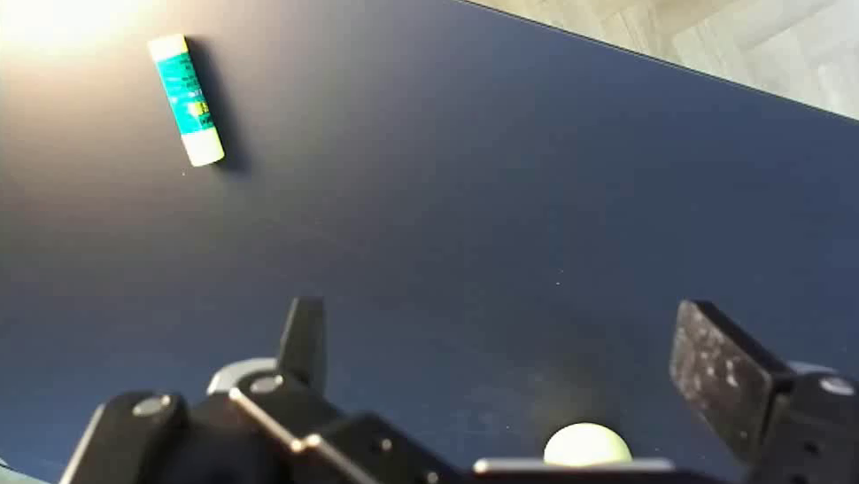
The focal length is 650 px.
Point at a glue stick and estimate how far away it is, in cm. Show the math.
Pixel: (168, 48)
Endpoints: (164, 37), (208, 163)
Apparent size = sqrt((208 - 164)^2 + (163 - 37)^2) = 133 px
Physical size ≈ 11.4 cm
Depth = focal length * physical size / apparent size = 650 * 11.4 / 133 = 55.7 cm
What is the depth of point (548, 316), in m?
0.639
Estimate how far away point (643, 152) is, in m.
0.564
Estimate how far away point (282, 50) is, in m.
0.584
